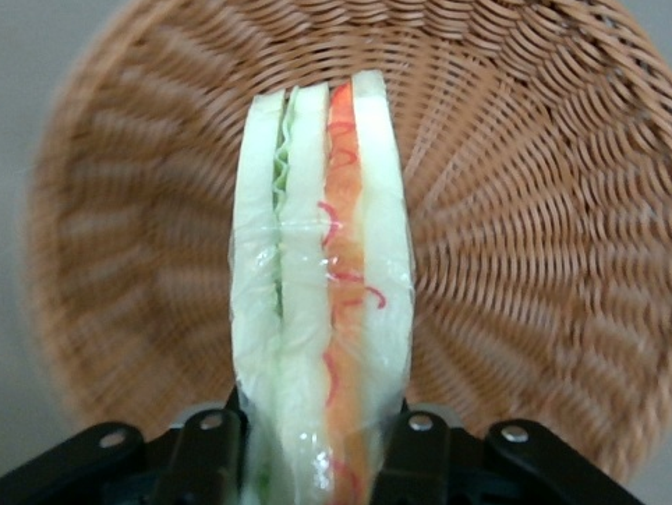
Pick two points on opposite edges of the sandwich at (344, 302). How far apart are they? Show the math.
Physical span: about 4.6 cm
Edges: (230, 302), (413, 302)
Apparent span = 413 - 230 = 183 px
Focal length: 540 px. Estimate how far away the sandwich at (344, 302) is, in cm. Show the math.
Distance from the camera = focal length * physical span / apparent span = 540 * 4.6 / 183 = 13.6 cm
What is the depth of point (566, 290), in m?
0.268
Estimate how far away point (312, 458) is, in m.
0.119
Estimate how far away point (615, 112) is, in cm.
22.9
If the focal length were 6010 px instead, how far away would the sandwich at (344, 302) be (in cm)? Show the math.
Distance from the camera = focal length * physical span / apparent span = 6010 * 4.6 / 183 = 151.1 cm
